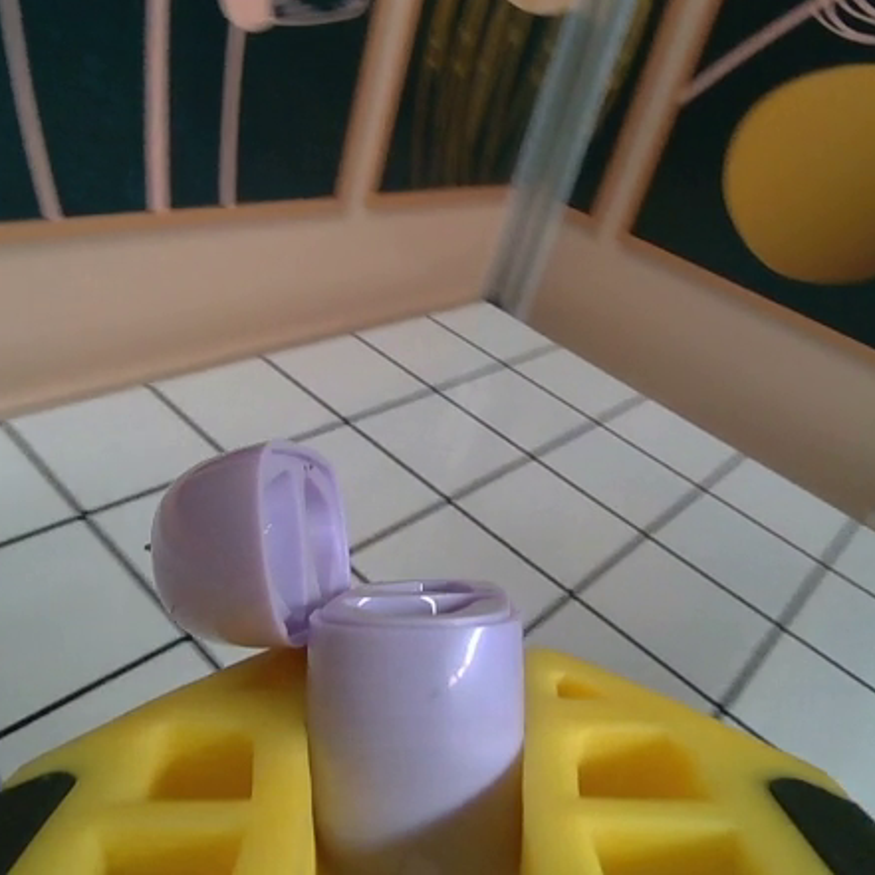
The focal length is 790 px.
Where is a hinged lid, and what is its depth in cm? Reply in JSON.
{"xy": [247, 542], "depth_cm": 7.4}
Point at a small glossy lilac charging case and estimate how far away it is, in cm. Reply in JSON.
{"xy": [415, 717], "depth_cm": 6.5}
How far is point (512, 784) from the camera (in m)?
0.068
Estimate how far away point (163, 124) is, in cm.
49.1
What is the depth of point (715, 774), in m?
0.063
